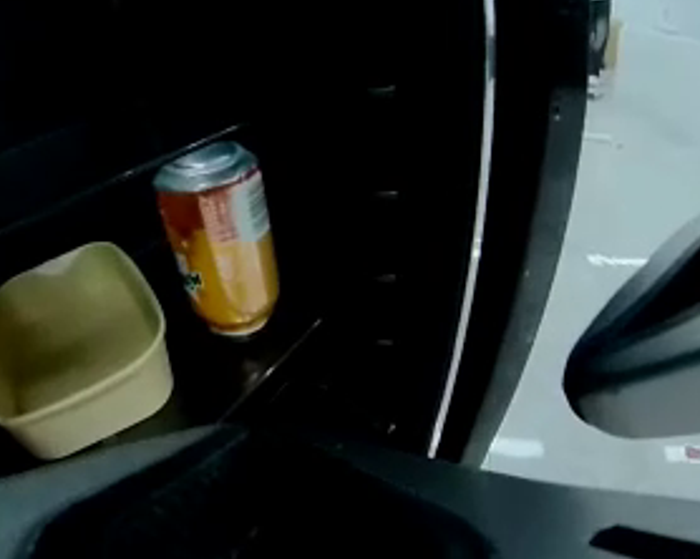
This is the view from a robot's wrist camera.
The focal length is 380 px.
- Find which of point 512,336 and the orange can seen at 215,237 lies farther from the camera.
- point 512,336
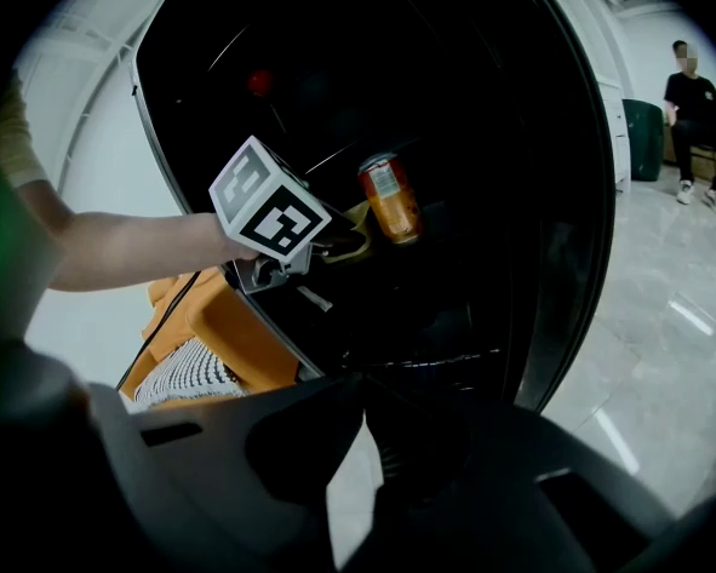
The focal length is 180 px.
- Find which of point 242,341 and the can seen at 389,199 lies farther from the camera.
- point 242,341
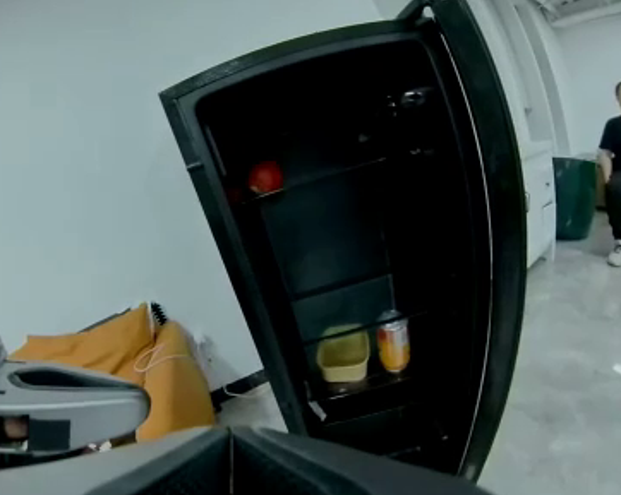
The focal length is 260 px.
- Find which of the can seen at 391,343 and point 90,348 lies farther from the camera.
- point 90,348
